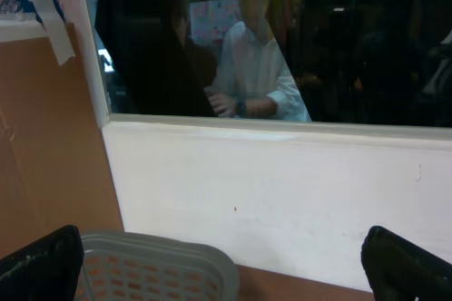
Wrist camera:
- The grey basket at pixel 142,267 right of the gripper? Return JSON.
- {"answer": false}
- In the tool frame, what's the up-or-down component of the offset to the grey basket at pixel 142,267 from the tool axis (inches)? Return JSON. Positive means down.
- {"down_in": 12.2}
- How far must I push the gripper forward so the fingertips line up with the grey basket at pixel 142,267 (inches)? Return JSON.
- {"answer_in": 9.8}
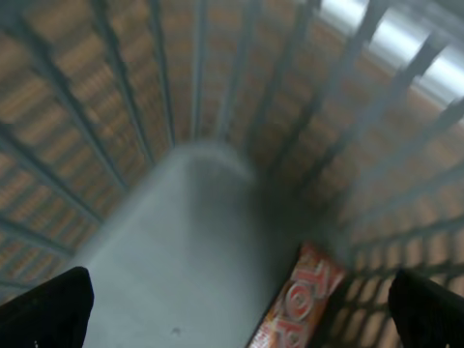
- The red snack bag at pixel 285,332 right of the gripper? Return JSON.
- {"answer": true}
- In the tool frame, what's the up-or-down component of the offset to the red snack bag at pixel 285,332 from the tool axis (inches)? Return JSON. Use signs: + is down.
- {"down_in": 7.1}
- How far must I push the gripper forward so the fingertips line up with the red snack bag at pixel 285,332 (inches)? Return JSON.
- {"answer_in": 4.7}
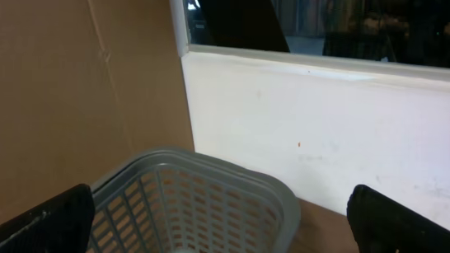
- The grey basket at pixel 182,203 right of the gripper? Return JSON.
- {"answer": false}
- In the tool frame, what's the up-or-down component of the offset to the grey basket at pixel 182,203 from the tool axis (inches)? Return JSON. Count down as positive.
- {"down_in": 12.6}
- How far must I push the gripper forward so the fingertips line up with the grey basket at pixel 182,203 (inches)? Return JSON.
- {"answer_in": 12.0}
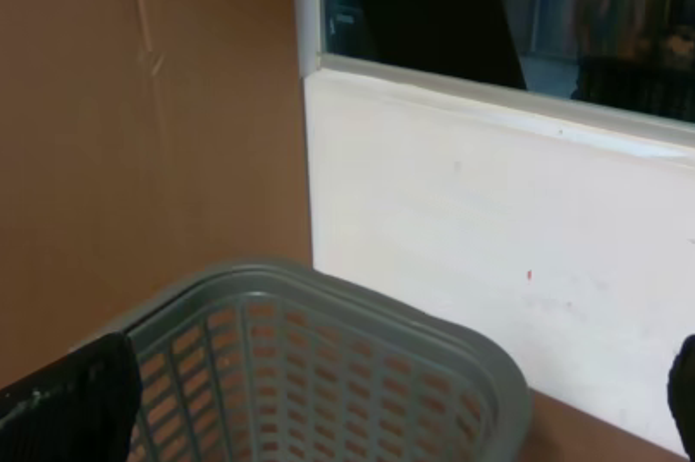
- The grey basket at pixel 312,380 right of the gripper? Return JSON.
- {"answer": false}
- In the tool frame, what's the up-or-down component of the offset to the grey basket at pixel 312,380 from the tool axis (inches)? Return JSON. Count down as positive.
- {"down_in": 12.7}
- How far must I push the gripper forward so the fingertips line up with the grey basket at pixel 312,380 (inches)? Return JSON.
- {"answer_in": 11.7}
